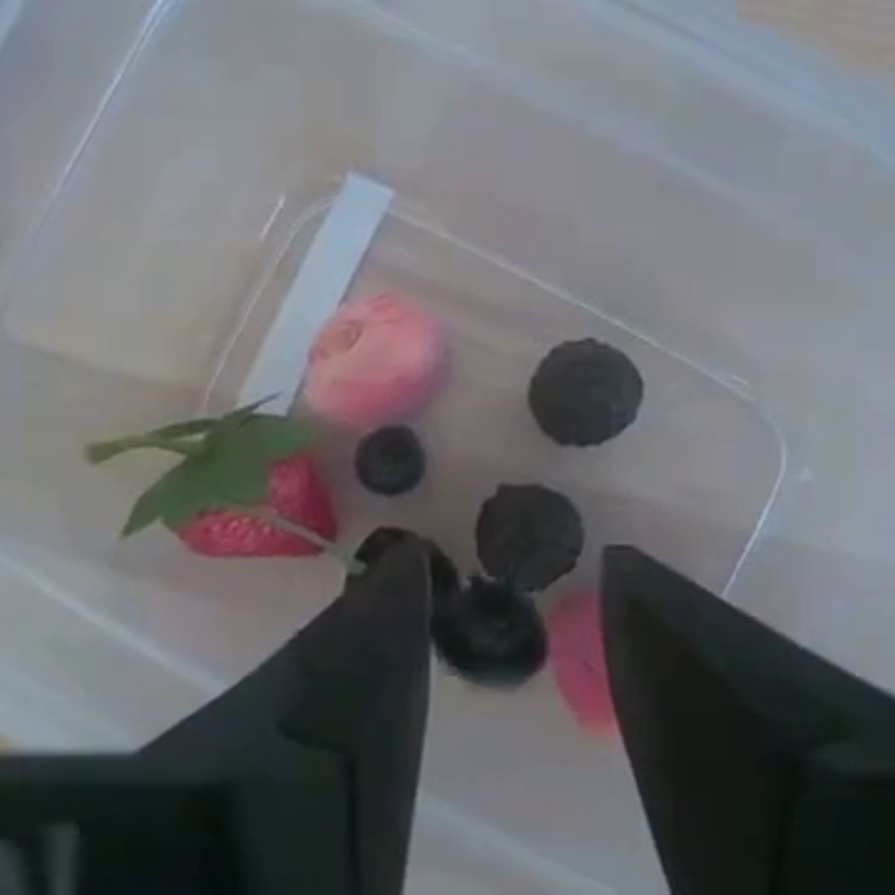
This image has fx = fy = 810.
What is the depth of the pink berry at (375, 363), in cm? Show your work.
Real size ≈ 2.5 cm
Opposite edges: (317, 340), (435, 387)
Apparent size = sqrt((435 - 317)^2 + (387 - 340)^2) = 127 px
Distance from the camera = focal length * real size / apparent size = 810 * 2.5 / 127 = 15.9 cm
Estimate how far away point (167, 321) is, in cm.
19.0
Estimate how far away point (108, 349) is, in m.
0.191
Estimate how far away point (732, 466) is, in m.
0.179
